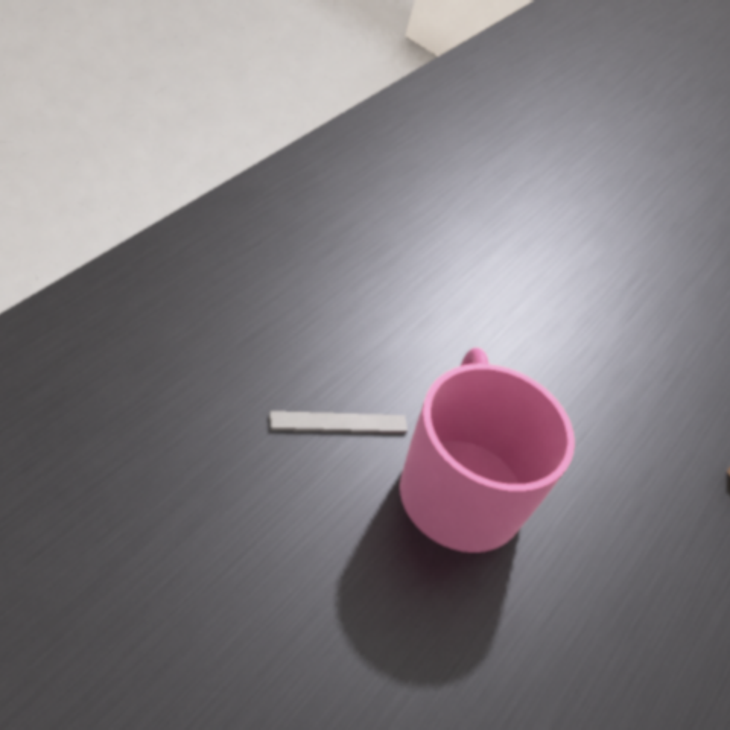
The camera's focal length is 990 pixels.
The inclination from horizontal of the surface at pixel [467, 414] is 86 deg.
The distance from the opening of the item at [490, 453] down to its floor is 0.071m.
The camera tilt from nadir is 42 deg.
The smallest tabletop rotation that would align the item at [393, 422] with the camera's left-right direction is 7 deg.
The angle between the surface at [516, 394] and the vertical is 2 deg.
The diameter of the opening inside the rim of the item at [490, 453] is 0.086m.
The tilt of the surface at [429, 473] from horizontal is 87 deg.
